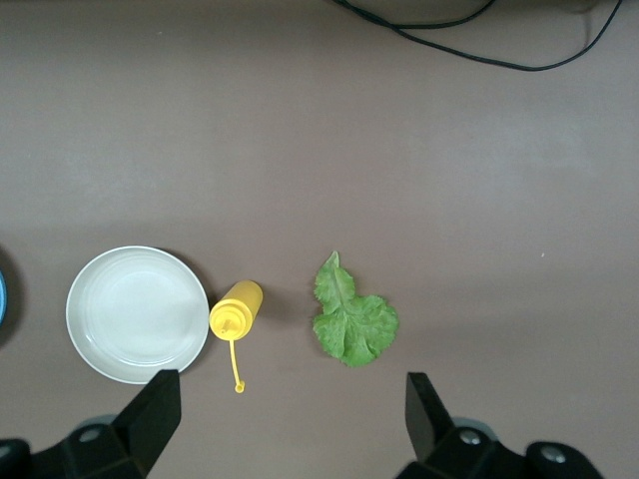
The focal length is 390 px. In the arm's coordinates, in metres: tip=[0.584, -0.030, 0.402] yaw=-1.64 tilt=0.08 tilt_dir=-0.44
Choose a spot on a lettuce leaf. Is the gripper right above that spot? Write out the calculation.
Lettuce leaf: at (351, 321)
Going straight down, the gripper lands at: (304, 270)
Gap right in the picture ≈ 0.068 m
Gap up in the picture ≈ -0.075 m
Picture right, in the arm's axes = (cos(yaw), sin(yaw)) = (cos(-1.64), sin(-1.64)) = (-0.069, -0.998)
Picture up, in the arm's axes = (-sin(yaw), cos(yaw)) = (0.998, -0.069)
Move = gap right · picture right + gap up · picture up = 0.068 · (-0.069, -0.998) + (-0.075) · (0.998, -0.069) = (-0.080, -0.063) m
Goal = tip + move = (0.584, -0.030) + (-0.080, -0.063) = (0.504, -0.093) m
Distance to move = √((-0.080)² + (-0.063)²) = 0.102 m
Lined up (within 0.02 m)? 0.102 ≥ 0.02, so no
